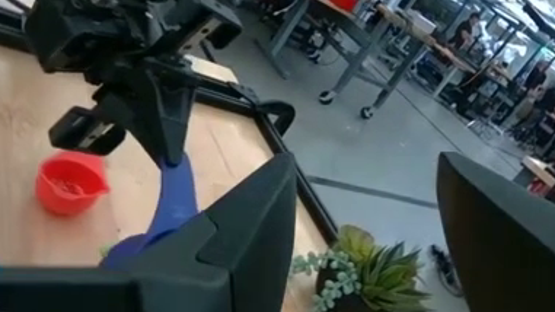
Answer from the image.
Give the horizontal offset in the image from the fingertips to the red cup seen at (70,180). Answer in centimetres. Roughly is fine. 25 left
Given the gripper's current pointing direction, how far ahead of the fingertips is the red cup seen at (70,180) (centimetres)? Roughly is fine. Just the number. 30
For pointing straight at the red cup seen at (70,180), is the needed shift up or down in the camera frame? down
